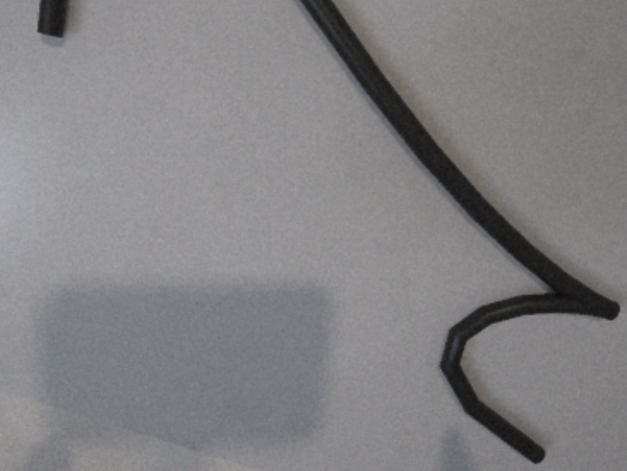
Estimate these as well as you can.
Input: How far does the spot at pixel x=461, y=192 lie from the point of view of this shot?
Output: It's about 16.5 cm away.
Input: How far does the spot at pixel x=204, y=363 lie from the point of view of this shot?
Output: It's about 18.5 cm away.
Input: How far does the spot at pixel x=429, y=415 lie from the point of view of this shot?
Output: It's about 19.8 cm away.
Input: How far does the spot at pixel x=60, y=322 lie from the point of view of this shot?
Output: It's about 17.6 cm away.
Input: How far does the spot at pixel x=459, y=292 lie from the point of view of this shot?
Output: It's about 18.3 cm away.
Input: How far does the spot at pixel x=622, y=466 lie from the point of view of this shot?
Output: It's about 21.2 cm away.
